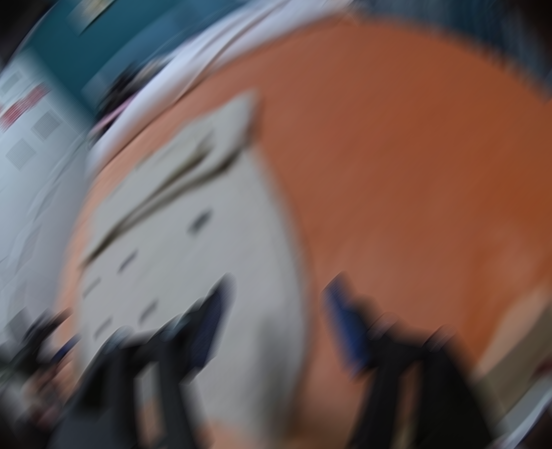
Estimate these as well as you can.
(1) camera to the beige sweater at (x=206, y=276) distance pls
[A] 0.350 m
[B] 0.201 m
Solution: [B] 0.201 m
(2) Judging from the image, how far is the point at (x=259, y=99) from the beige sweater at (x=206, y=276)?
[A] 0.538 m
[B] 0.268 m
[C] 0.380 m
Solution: [C] 0.380 m
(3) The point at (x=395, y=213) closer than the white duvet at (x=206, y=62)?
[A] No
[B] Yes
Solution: [B] Yes
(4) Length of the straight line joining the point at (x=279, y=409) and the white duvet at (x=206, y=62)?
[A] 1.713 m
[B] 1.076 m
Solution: [B] 1.076 m
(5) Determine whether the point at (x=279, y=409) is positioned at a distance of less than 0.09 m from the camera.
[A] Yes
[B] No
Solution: [B] No
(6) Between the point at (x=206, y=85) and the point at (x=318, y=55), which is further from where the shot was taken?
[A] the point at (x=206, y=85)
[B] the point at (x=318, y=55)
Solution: [A] the point at (x=206, y=85)
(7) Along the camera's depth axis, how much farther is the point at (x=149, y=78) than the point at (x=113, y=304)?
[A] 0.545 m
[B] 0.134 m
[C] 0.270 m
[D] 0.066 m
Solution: [A] 0.545 m
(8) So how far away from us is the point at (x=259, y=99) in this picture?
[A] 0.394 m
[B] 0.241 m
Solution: [A] 0.394 m
